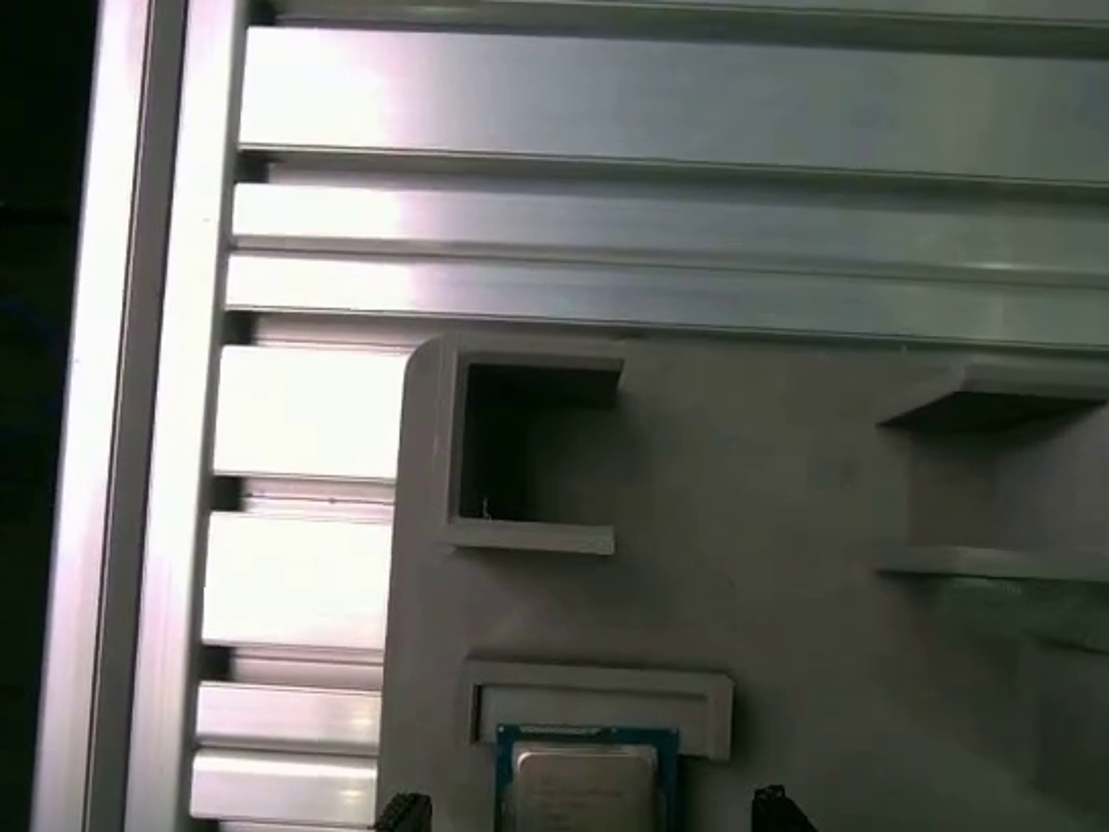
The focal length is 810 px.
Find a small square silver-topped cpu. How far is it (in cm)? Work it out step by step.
Location: (579, 804)
Edge pixels: (507, 820), (654, 825)
Size in the image = sqrt((654 - 507)^2 + (825 - 820)^2) = 147 px
Real size: about 3.0 cm
Distance = focal length * real size / size in the image = 810 * 3.0 / 147 = 16.5 cm
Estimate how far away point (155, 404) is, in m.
0.193
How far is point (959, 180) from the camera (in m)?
0.192
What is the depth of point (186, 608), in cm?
19.0
